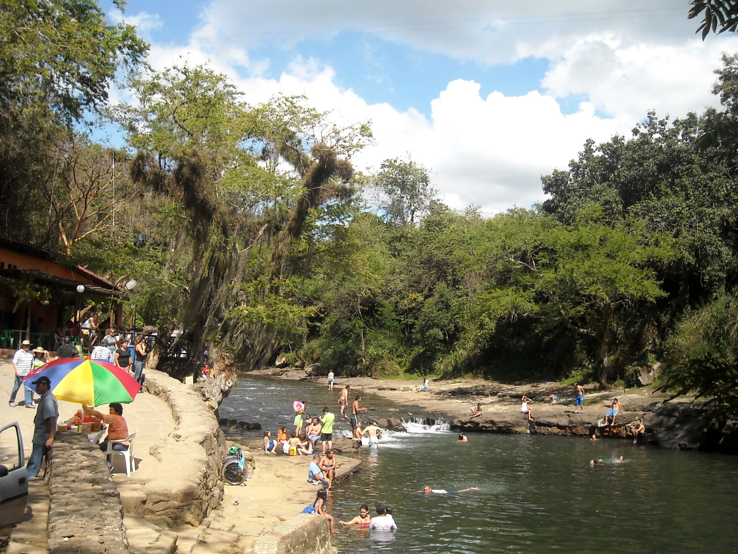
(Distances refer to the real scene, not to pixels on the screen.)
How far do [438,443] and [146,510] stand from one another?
16.4m

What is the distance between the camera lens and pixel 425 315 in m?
44.4

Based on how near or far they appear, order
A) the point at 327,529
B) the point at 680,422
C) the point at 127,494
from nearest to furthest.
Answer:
the point at 127,494, the point at 327,529, the point at 680,422

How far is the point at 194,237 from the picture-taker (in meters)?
23.3

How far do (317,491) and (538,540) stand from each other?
4.88m

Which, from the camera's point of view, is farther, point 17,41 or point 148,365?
point 148,365

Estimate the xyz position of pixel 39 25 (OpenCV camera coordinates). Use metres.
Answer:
(-10.72, -8.17, 20.80)

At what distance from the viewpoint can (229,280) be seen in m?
23.4

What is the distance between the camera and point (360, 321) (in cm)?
4787

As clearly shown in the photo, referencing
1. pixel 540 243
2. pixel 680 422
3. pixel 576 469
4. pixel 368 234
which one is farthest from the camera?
pixel 368 234

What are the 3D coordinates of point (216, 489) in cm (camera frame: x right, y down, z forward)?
(-276, 383, 1157)

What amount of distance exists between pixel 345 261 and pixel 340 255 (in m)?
0.33

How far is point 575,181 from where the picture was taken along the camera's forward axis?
128ft

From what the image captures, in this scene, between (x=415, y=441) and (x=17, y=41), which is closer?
(x=17, y=41)

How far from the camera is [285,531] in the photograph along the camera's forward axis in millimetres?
8030

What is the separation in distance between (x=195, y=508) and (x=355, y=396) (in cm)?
2742

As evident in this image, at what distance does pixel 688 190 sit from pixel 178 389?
25.0 metres

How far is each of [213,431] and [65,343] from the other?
826 cm

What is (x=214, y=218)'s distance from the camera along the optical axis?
22829 mm

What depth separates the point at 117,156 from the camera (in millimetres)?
30689

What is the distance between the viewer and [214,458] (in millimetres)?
12335

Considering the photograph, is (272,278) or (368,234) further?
(368,234)

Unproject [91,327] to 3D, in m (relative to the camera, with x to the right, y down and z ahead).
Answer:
(-10.61, 1.94, 24.47)
